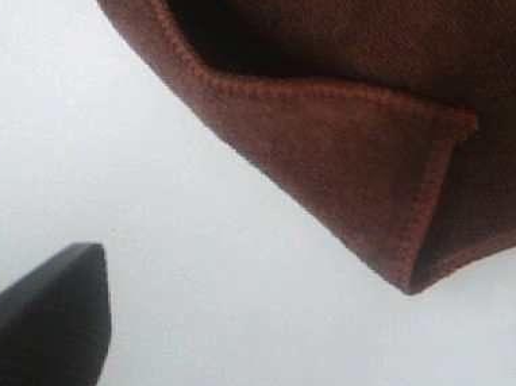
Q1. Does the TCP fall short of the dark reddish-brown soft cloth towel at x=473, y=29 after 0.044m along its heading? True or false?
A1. False.

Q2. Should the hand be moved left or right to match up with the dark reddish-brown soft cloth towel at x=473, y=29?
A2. Right.

